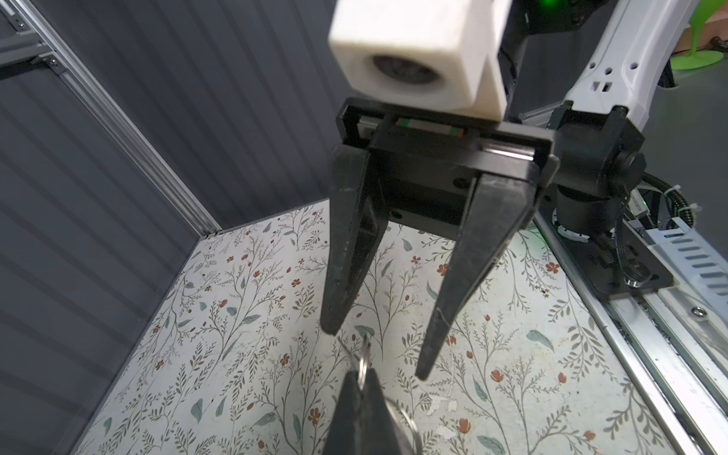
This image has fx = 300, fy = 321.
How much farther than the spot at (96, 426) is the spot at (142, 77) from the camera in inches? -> Around 4.9 inches
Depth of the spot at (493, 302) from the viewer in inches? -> Around 14.4 inches
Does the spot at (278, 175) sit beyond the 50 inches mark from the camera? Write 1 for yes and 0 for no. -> 0
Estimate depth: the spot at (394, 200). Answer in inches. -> Around 6.9 inches
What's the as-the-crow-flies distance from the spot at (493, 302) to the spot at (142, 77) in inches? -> Around 28.9 inches
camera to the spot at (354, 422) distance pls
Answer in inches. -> Around 2.9 inches
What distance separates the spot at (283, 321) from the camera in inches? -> Around 18.4 inches
